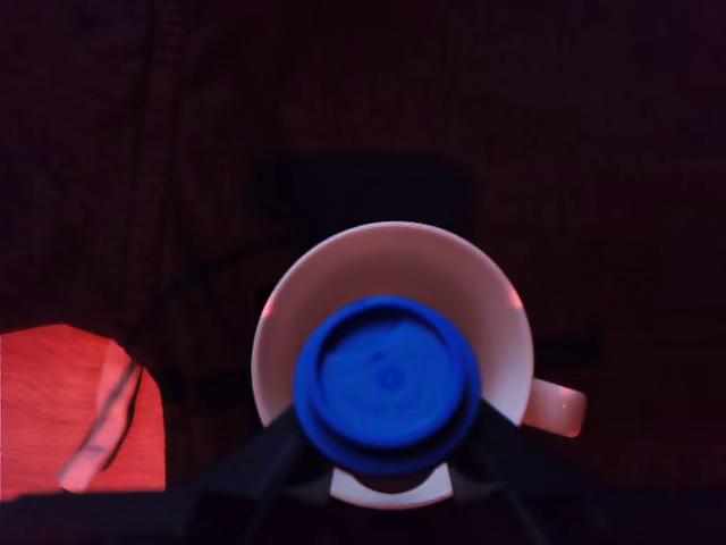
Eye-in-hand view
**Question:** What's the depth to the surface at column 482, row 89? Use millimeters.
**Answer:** Approximately 240 mm.

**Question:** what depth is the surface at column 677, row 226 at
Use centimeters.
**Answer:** Approximately 24.0 cm.

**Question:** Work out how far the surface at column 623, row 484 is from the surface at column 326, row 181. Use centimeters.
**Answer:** Approximately 18.9 cm.

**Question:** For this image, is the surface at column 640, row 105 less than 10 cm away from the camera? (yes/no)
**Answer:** No.

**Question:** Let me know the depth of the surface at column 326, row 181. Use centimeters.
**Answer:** Approximately 23.1 cm.

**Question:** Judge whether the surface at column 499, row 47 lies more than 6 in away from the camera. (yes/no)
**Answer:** Yes.

